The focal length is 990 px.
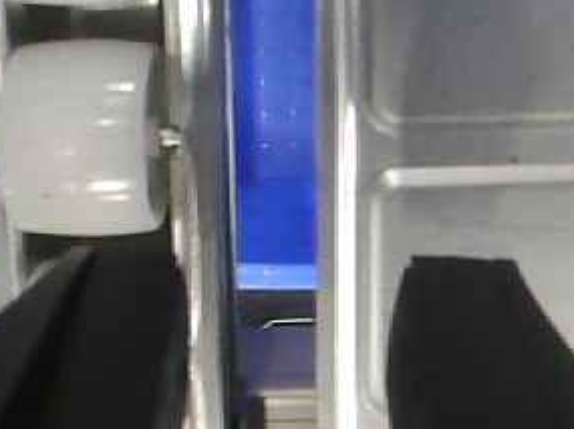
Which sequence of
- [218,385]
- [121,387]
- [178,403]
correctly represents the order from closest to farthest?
[121,387] < [178,403] < [218,385]

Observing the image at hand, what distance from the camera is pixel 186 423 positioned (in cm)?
17.6

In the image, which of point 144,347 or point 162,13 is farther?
point 162,13

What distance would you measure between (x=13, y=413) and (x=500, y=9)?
0.085 m

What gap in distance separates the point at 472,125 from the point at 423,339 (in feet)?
0.158

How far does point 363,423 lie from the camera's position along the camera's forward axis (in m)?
0.151

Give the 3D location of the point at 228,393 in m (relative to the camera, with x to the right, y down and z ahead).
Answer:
(-0.010, 0.032, 0.182)

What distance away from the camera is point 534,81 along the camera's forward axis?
0.139m

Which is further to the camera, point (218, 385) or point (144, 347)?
point (218, 385)

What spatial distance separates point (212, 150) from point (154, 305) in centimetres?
6.0

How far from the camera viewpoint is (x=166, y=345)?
10.0 centimetres

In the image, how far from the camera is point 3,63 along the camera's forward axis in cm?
15.4

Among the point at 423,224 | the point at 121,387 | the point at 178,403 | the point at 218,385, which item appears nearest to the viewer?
the point at 121,387

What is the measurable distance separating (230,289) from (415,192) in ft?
0.164

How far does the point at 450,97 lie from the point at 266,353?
90 mm

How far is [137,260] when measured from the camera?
11.3 cm

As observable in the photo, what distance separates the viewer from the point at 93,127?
0.149 metres

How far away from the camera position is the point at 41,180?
15.0 centimetres

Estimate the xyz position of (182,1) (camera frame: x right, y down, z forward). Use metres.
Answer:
(-0.016, -0.033, 0.154)

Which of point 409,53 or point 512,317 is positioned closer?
point 512,317

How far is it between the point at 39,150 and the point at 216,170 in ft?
0.098

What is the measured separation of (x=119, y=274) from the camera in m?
0.110

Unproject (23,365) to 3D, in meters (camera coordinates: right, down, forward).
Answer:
(-0.023, 0.013, 0.089)
